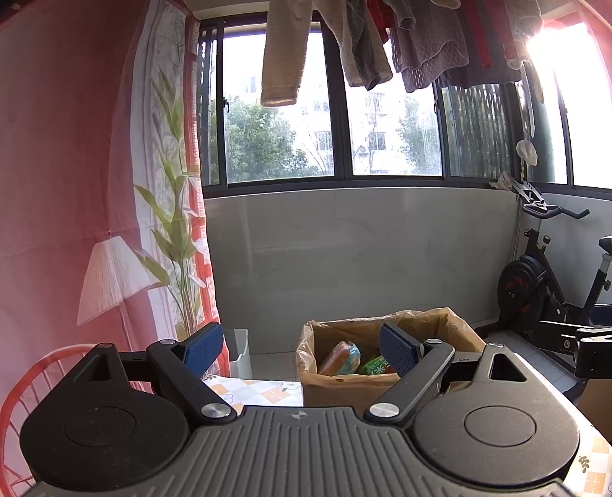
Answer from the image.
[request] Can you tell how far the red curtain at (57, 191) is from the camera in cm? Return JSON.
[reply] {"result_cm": 29.9}
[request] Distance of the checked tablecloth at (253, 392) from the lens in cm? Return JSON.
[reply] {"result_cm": 65.9}
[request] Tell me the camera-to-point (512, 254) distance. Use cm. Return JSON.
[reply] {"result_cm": 171.2}
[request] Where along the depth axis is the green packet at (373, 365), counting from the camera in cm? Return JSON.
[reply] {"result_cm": 45.7}
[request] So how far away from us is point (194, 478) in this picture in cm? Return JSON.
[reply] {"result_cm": 3.8}
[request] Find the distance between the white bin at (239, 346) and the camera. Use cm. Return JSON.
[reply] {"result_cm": 128.1}
